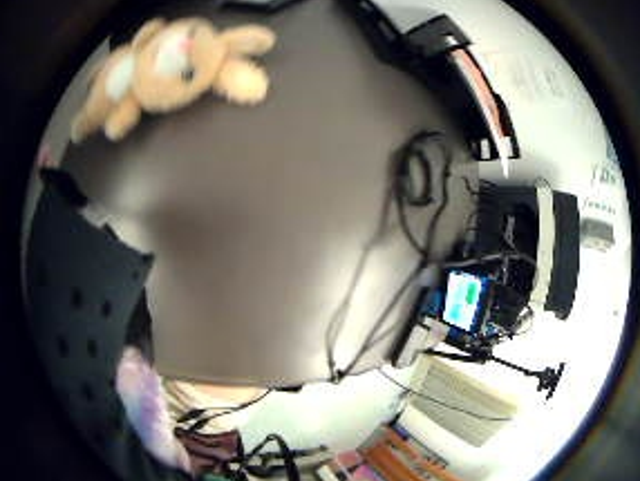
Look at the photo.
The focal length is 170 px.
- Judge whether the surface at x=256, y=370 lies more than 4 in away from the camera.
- yes
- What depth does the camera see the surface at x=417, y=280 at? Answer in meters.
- 0.256 m or so.
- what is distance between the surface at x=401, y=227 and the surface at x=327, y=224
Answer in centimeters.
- I'd say 11.7 cm.
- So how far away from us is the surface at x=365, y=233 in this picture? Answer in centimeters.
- 19.3 cm, roughly.
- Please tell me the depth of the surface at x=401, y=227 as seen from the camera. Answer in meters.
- About 0.220 m from the camera.
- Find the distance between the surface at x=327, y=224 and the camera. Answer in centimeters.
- Maybe 17.0 cm.
